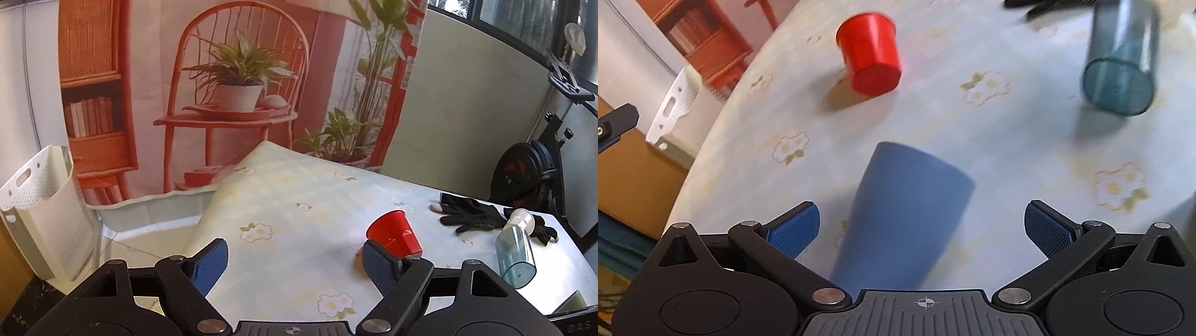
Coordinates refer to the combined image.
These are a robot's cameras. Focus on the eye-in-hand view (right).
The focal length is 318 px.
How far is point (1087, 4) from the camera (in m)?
0.31
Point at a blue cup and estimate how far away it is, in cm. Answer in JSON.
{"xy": [905, 215], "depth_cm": 16.7}
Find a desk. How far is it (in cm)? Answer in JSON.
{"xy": [1021, 130], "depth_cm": 25.1}
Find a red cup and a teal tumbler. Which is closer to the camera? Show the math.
Red cup: pixel (871, 58), depth ~ 28.2 cm
Teal tumbler: pixel (1121, 54), depth ~ 19.2 cm
Compare the depths: 19.2 < 28.2
Closer to the camera: teal tumbler
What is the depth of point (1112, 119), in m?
0.23
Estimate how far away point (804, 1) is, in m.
0.52
